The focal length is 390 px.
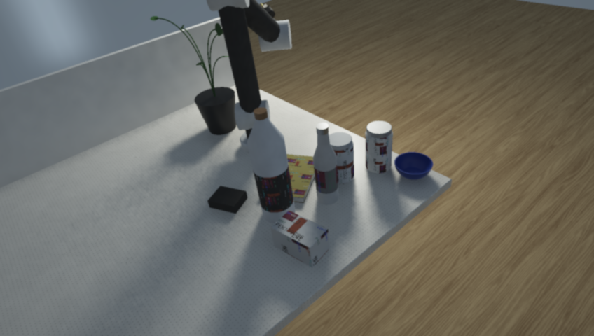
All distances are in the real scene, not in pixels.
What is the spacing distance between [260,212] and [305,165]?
8.35 inches

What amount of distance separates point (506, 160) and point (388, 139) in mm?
1666

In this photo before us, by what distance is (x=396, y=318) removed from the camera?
1.653 metres

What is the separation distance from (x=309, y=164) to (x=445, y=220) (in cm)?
117.8

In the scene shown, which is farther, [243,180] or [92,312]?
[243,180]

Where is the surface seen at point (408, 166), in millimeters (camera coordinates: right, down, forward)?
(325, -3, 1146)

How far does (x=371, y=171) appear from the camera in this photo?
3.749 ft

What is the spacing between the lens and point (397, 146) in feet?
8.605

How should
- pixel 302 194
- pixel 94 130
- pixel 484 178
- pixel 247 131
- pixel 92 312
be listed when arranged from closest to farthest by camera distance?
pixel 92 312 < pixel 302 194 < pixel 247 131 < pixel 94 130 < pixel 484 178

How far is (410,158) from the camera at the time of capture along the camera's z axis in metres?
1.148

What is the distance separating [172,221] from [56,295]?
12.26 inches

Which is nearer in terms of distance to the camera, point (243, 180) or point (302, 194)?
point (302, 194)

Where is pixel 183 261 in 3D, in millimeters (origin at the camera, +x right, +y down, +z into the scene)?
(-277, 228, 958)

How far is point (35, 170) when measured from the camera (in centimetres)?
134.4

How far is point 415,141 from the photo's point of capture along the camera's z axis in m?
2.646

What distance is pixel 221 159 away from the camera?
1290 mm

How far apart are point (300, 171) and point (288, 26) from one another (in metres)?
0.480

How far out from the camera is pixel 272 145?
0.888 m

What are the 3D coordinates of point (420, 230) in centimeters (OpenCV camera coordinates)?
(63.5, 32.2, 202.0)

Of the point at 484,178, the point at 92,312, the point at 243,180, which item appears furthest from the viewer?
the point at 484,178

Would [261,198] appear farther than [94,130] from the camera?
No

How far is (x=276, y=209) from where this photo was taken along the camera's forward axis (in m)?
0.996

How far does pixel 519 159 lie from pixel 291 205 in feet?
6.358
